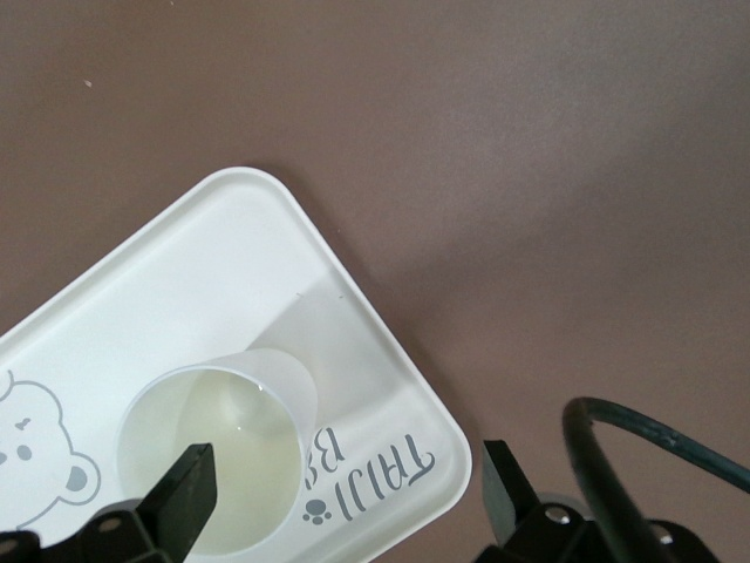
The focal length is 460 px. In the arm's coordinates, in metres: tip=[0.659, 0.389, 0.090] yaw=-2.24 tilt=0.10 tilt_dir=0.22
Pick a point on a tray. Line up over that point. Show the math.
Tray: pixel (230, 272)
Where the gripper would land: (369, 382)
Offset right in the image ≈ -0.077 m
Offset up in the image ≈ 0.062 m
Image right, in the arm's axes = (cos(yaw), sin(yaw)) = (cos(-2.24), sin(-2.24)) = (-0.620, -0.784)
Image up, in the arm's axes = (-sin(yaw), cos(yaw)) = (0.784, -0.620)
Move = offset right × image right + offset up × image up = -0.077 × (-0.620, -0.784) + 0.062 × (0.784, -0.620) = (0.096, 0.022) m
Goal = tip + move = (0.659, 0.389) + (0.096, 0.022) = (0.755, 0.411) m
Distance to move = √(0.096² + 0.022²) = 0.098 m
Already lined up (within 0.02 m)? 0.098 ≥ 0.02, so no
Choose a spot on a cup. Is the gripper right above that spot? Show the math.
Cup: pixel (249, 401)
Where the gripper would land: (369, 382)
Offset right in the image ≈ -0.068 m
Offset up in the image ≈ -0.011 m
Image right, in the arm's axes = (cos(yaw), sin(yaw)) = (cos(-2.24), sin(-2.24)) = (-0.620, -0.784)
Image up, in the arm's axes = (-sin(yaw), cos(yaw)) = (0.784, -0.620)
Move = offset right × image right + offset up × image up = -0.068 × (-0.620, -0.784) + (-0.011) × (0.784, -0.620) = (0.034, 0.060) m
Goal = tip + move = (0.659, 0.389) + (0.034, 0.060) = (0.693, 0.449) m
Distance to move = √(0.034² + 0.060²) = 0.069 m
Lined up (within 0.02 m)? 0.069 ≥ 0.02, so no
